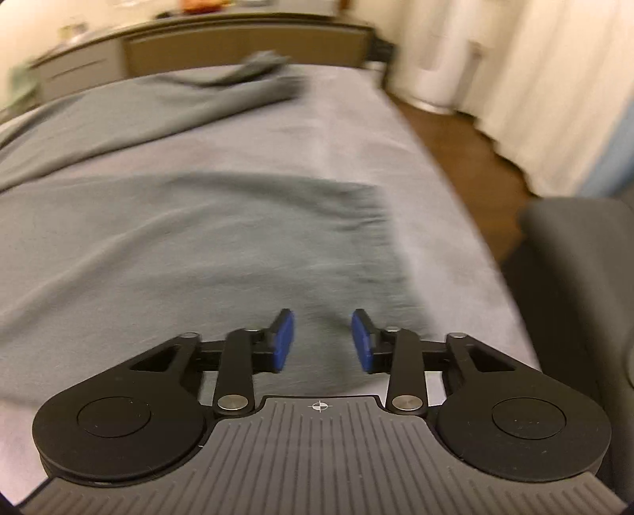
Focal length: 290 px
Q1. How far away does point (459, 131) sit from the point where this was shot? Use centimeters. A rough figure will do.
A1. 141cm.

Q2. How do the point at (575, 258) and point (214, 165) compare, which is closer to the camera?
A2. Point (214, 165).

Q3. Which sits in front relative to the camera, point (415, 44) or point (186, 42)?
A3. Point (186, 42).

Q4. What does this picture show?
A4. A black and grey gripper with blue-tipped fingers faces a grey garment spread out on a pale covered surface, in a room with a brown floor and light curtains.

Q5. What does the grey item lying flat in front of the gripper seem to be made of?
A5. Soft knitted fabric

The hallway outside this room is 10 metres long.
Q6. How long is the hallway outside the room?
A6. The hallway is 10 metres long.

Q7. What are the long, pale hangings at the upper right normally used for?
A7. Curtains are normally used to cover a window or block out light.

